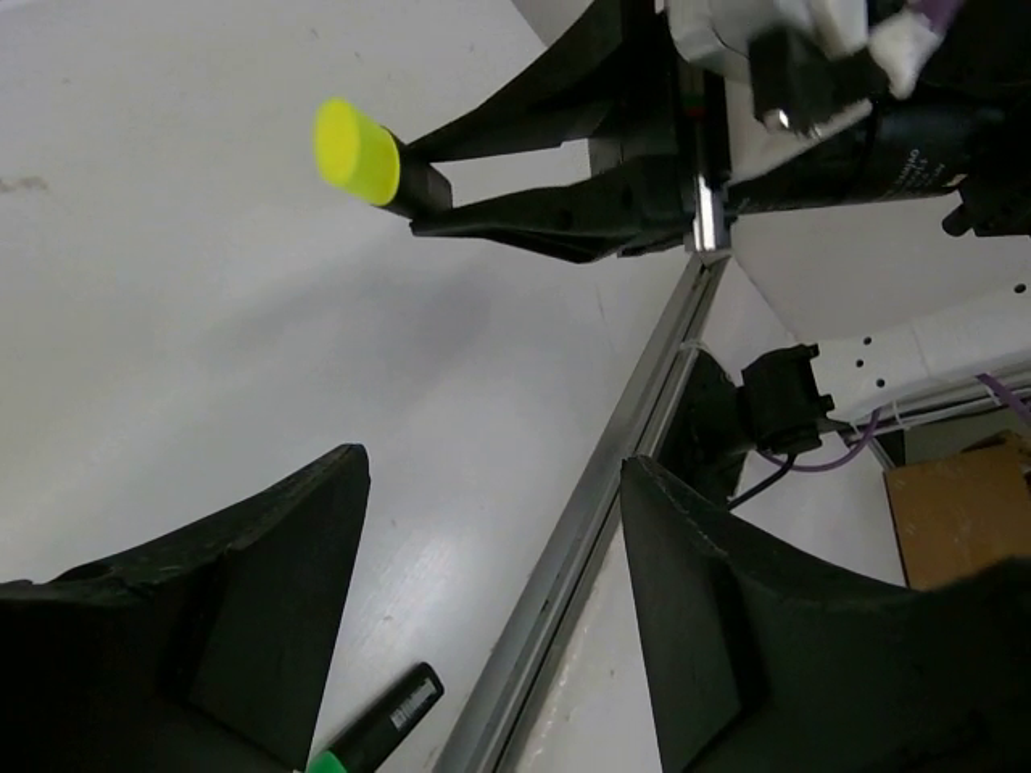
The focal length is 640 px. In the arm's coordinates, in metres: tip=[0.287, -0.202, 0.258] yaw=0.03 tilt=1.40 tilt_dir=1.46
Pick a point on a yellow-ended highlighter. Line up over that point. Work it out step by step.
Yellow-ended highlighter: at (360, 157)
Where the gripper would land: (208, 592)
Gap right in the picture ≈ -0.033 m, ignoring height (the point only appears right of the landing spot because of the viewpoint)
Gap up in the picture ≈ 0.100 m
Picture right, in the arm's axes = (cos(yaw), sin(yaw)) = (cos(0.03), sin(0.03)) = (1.000, 0.030)
Picture up, in the arm's axes = (-sin(yaw), cos(yaw)) = (-0.030, 1.000)
Move = gap right · picture right + gap up · picture up = -0.033 · (1.000, 0.030) + 0.100 · (-0.030, 1.000) = (-0.036, 0.099) m
Goal = tip + move = (0.287, -0.202) + (-0.036, 0.099) = (0.251, -0.103) m
Distance to move = √((-0.036)² + 0.099²) = 0.105 m
Lined up before the move (within 0.02 m)? 0.105 ≥ 0.02, so no
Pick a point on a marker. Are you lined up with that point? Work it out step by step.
Marker: at (384, 725)
Where the gripper would land: (208, 592)
Gap right in the picture ≈ 0.103 m
Gap up in the picture ≈ -0.061 m
Picture right, in the arm's axes = (cos(yaw), sin(yaw)) = (cos(0.03), sin(0.03)) = (1.000, 0.030)
Picture up, in the arm's axes = (-sin(yaw), cos(yaw)) = (-0.030, 1.000)
Move = gap right · picture right + gap up · picture up = 0.103 · (1.000, 0.030) + (-0.061) · (-0.030, 1.000) = (0.105, -0.058) m
Goal = tip + move = (0.287, -0.202) + (0.105, -0.058) = (0.392, -0.260) m
Distance to move = √(0.105² + (-0.058)²) = 0.120 m
Lined up (within 0.02 m)? 0.120 ≥ 0.02, so no
